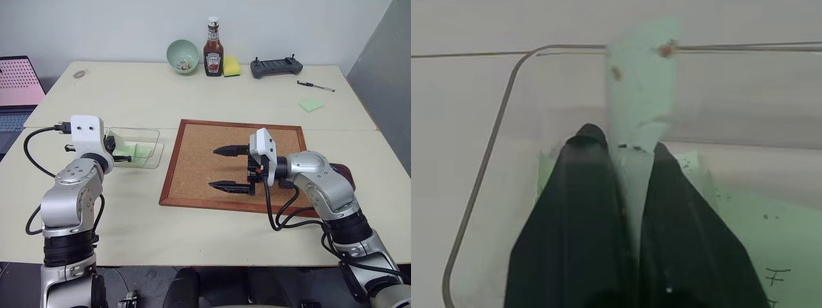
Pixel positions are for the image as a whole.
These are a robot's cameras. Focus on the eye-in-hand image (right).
- What distance separates the green note seen at (643,83) from the camera? No need to be exact.
- The range from the camera to the green note seen at (643,83) is 3 inches.
- how far away is the spot at pixel (638,88) from the camera in this shot
No need to be exact.
- The estimated depth of the spot at pixel (638,88) from the camera is 3 inches.
- How far is the spot at pixel (662,69) from where the picture was taken? No need to be exact.
- Along the camera's viewing axis, the spot at pixel (662,69) is 3 inches out.
- Of the spot at pixel (725,149) and the spot at pixel (663,180), which sits deeper in the scene?
- Between the spot at pixel (725,149) and the spot at pixel (663,180), the object deeper in the scene is the spot at pixel (725,149).
- How much distance separates the camera from the spot at pixel (617,146)? No need to be exact.
- The spot at pixel (617,146) appears at a camera distance of 3 inches.
